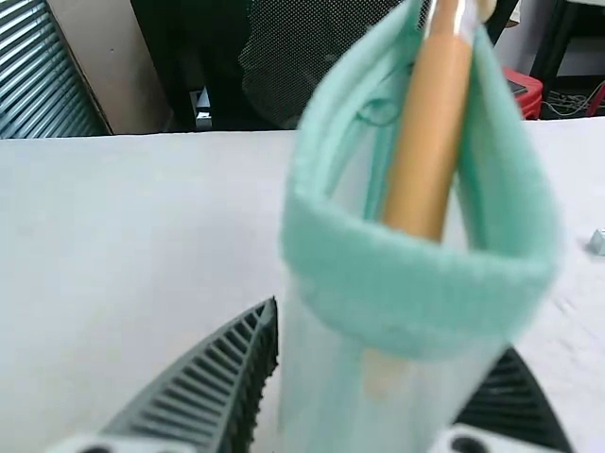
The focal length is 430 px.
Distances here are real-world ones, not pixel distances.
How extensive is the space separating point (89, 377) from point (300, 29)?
0.459 m

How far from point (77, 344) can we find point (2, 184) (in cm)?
24.0

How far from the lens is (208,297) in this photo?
31.1cm

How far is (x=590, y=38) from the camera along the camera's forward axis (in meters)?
1.509

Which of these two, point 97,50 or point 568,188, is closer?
point 568,188

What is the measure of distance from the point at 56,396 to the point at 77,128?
93.0cm

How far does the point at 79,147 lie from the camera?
47.5 centimetres

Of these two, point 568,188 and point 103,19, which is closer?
point 568,188

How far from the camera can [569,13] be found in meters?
1.456

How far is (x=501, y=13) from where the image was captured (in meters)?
0.605

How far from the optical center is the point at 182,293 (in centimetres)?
31.4

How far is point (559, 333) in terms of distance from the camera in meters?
0.282

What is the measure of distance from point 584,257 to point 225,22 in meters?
0.499

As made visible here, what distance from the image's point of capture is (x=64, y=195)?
1.343 feet

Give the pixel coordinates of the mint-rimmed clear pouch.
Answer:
(416, 288)

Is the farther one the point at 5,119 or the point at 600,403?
the point at 5,119

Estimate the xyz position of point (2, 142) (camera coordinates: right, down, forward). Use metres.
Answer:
(-0.346, -0.100, 0.492)

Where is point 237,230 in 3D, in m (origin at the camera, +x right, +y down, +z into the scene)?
(-0.056, 0.002, 0.365)
